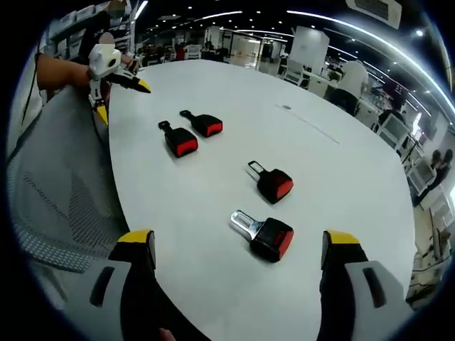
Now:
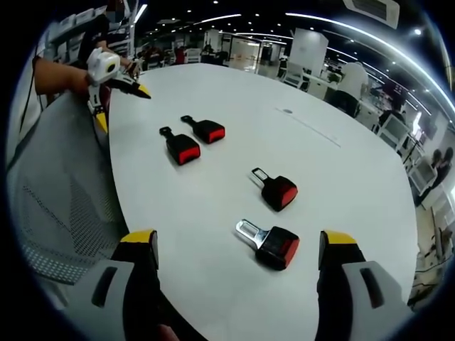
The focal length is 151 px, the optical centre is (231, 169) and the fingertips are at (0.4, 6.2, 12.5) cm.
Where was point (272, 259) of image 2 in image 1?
[266, 250]
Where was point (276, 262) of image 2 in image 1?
[271, 253]
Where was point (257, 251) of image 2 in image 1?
[251, 242]
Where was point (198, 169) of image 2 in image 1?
[196, 161]
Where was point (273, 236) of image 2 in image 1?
[267, 227]
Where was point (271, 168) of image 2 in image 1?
[268, 161]
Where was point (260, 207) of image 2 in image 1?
[255, 198]
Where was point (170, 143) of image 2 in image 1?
[168, 137]
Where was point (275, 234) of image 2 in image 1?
[270, 226]
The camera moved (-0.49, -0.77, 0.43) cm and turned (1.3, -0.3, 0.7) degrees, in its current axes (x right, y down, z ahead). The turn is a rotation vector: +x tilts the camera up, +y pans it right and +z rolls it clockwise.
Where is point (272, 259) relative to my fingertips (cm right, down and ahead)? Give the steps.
Same point in image 1: (266, 250)
Lens distortion: too large to triangulate
Depth ~ 17.0 cm
Right of the camera ~ 5.3 cm
Down from the camera ~ 11.8 cm
Offset = (right, down, depth) - fingertips = (5.3, 11.8, 17.0) - (0.4, 6.2, 12.5) = (4.9, 5.6, 4.5) cm
Would closing now pinch that exact spot? no
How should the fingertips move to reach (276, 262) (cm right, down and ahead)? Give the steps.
Same point in image 1: (271, 253)
Lens distortion: too large to triangulate
Depth ~ 16.7 cm
Right of the camera ~ 6.0 cm
Down from the camera ~ 12.3 cm
Offset = (right, down, depth) - fingertips = (6.0, 12.3, 16.7) - (0.4, 6.2, 12.5) = (5.6, 6.1, 4.2) cm
Would closing now pinch that exact spot? no
